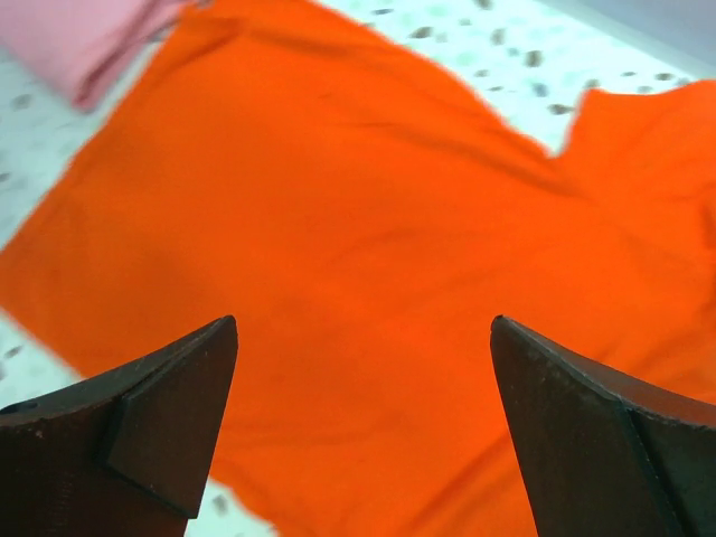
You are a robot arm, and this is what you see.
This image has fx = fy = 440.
What's the length of the vector from the spot at (597, 109) to the spot at (232, 470) in metres? Answer in JSON.
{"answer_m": 0.470}
What's the length of the vector from the spot at (305, 380) to the spot at (531, 186) in metres? Answer in JSON.
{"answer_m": 0.272}
What's the length of the vector from the spot at (338, 41) to the spot at (653, 435) in metres? Answer in JSON.
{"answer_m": 0.445}
By what amount is the spot at (305, 380) deeper than the spot at (653, 435) in metres? Answer in JSON.
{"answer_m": 0.328}
Ranking the spot at (338, 41) and the spot at (84, 457) by distance from the camera, which comes out farther? Answer in JSON.
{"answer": "spot at (338, 41)"}
Depth to the spot at (531, 186), please. I need it in metres. Answer in JSON.
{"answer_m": 0.404}
what depth is the spot at (232, 470) at
I need it in metres. Answer in JSON.
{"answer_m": 0.386}
